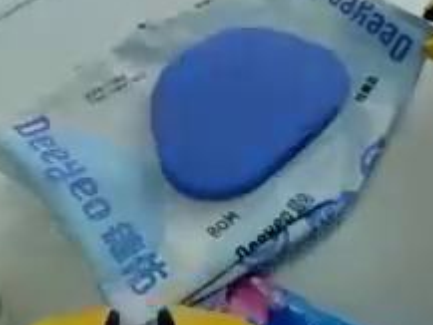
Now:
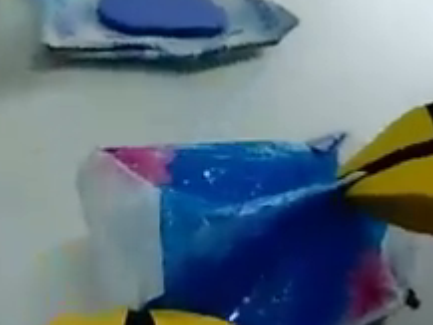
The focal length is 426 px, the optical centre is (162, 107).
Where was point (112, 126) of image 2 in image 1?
out of view
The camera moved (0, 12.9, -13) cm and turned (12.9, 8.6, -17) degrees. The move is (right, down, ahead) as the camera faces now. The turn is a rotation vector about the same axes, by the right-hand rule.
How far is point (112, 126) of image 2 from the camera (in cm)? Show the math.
Match in image 1: out of view, so can't triangulate
Depth ≈ 24.3 cm
